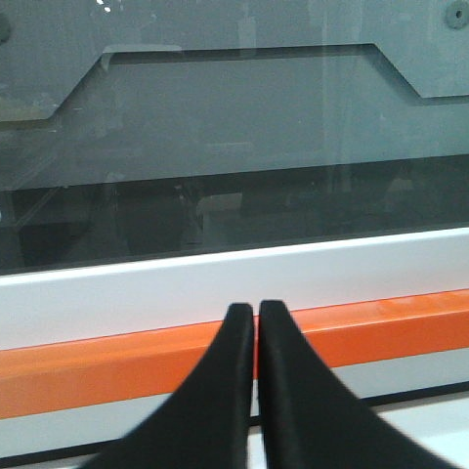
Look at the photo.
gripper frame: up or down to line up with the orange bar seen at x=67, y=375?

Down.

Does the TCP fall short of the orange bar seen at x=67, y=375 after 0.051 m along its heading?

Yes.

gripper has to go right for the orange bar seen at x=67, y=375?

No.

